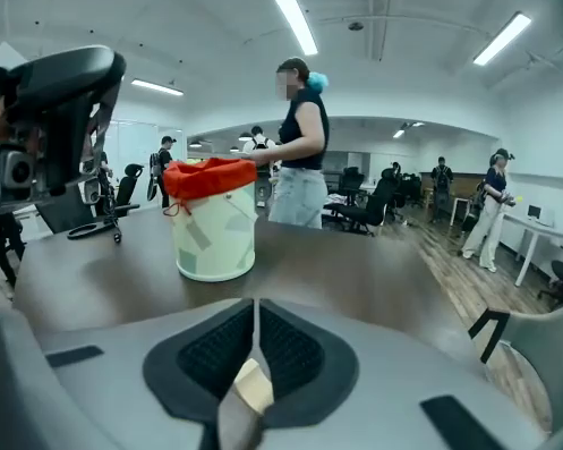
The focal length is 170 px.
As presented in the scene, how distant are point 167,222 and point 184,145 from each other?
212.18 inches

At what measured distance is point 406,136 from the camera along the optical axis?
4.481 m

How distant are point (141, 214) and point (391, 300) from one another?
1030 mm

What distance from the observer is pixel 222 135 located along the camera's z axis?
4.967 metres

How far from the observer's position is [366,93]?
2.718 metres

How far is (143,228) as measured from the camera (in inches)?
20.86

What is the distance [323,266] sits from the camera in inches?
15.18

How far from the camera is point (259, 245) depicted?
0.478 m

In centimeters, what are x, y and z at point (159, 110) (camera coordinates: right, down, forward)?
(-339.3, -327.9, 351.1)

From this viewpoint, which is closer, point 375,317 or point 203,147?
point 375,317

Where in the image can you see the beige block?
[254, 388]

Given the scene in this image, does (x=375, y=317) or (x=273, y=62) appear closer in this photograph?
(x=375, y=317)

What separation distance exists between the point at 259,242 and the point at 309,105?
2.235 ft

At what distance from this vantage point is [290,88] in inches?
31.79

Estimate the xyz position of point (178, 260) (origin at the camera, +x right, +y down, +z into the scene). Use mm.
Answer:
(-208, 74, 306)

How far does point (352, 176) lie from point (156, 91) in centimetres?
555.2

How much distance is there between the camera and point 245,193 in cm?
29.4

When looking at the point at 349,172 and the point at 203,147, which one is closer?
the point at 349,172
